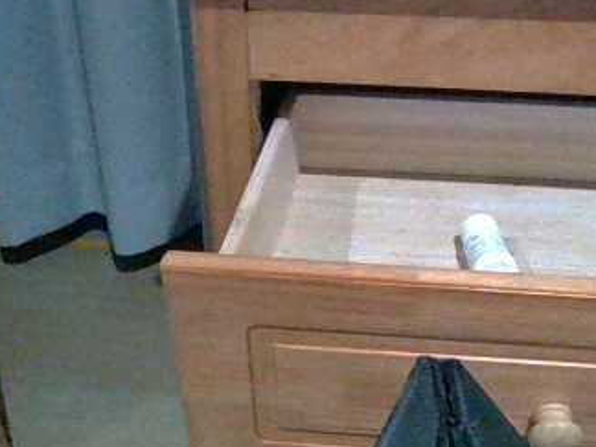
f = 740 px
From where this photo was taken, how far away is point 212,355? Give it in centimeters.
36.4 centimeters
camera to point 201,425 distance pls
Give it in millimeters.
394 millimeters
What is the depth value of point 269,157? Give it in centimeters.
49.4 centimeters
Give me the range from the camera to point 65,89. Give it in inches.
37.2 inches
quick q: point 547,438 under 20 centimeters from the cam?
no
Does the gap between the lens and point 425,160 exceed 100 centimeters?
no
